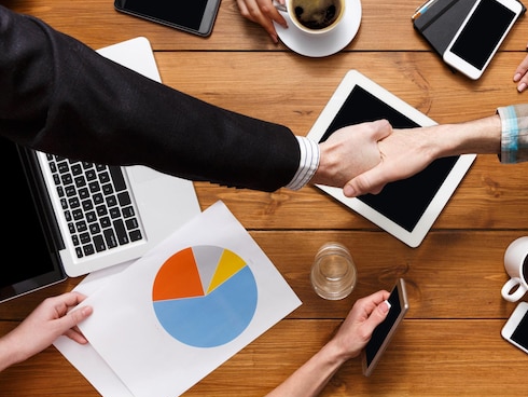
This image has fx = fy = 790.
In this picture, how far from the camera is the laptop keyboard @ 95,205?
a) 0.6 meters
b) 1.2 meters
b
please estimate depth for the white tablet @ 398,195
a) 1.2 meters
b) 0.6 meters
a
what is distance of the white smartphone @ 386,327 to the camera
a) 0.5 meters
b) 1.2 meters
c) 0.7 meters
b
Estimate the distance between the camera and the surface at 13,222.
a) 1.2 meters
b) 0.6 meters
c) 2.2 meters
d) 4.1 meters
a
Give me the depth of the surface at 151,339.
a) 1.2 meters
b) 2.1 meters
a
